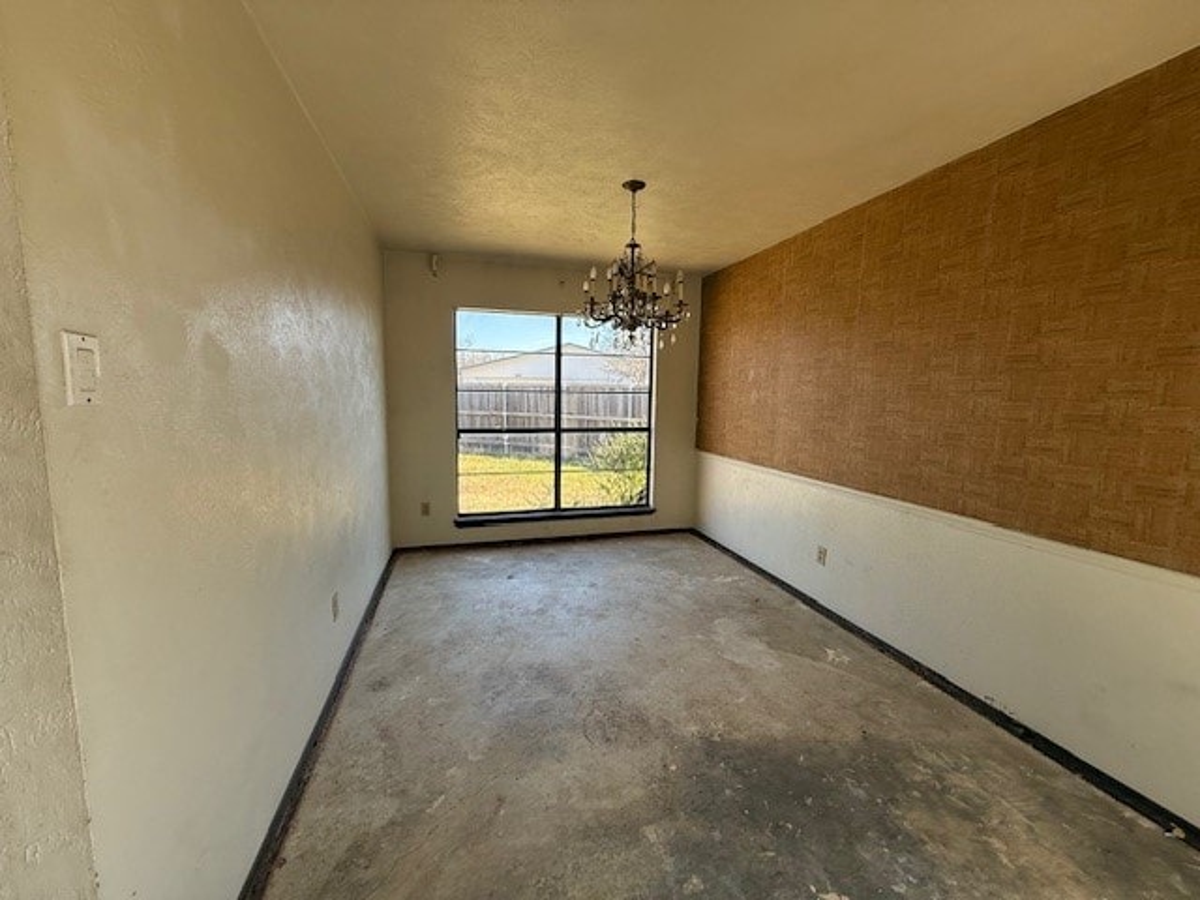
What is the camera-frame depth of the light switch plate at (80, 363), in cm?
85.2
